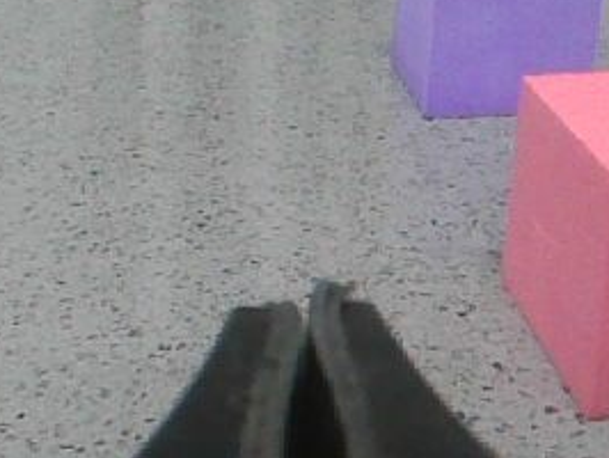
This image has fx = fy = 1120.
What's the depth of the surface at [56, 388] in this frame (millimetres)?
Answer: 259 mm.
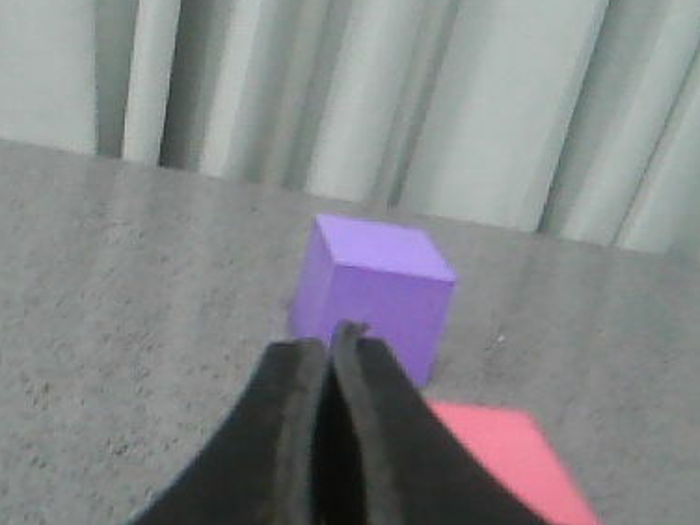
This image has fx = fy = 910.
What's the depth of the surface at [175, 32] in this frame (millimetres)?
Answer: 644 mm.
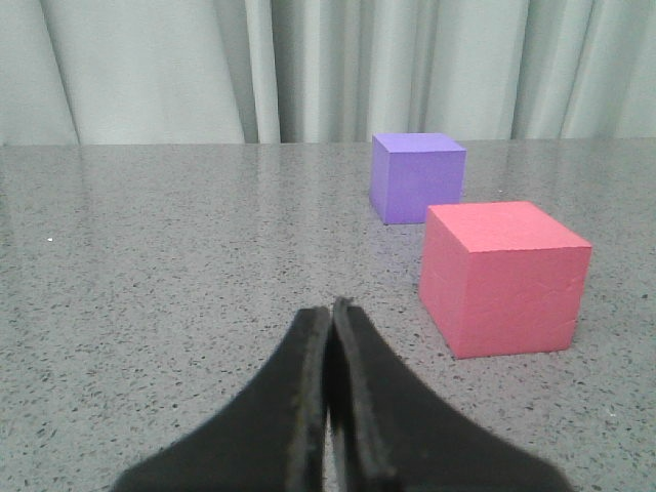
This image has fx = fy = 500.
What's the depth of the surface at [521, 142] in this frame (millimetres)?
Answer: 652 mm.
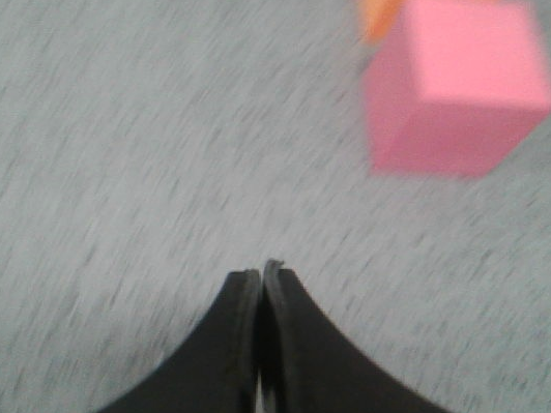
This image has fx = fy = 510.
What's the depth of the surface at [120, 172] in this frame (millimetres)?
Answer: 234 mm.
